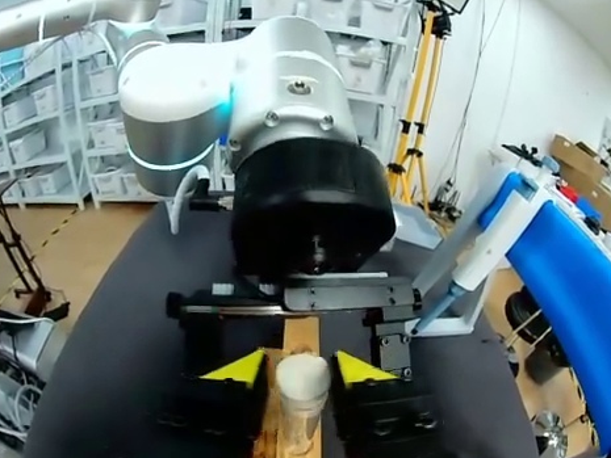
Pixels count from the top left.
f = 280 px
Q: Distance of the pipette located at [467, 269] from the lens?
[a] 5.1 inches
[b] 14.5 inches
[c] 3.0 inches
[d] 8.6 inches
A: d
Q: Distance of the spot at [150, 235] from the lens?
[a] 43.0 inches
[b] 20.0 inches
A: b
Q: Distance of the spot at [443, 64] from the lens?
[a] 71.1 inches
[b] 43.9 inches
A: a
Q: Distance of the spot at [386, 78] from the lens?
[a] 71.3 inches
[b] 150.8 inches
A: a
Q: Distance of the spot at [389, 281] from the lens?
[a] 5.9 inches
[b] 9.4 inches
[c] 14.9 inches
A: a
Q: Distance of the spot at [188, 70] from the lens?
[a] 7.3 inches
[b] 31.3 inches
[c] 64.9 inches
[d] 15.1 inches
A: a
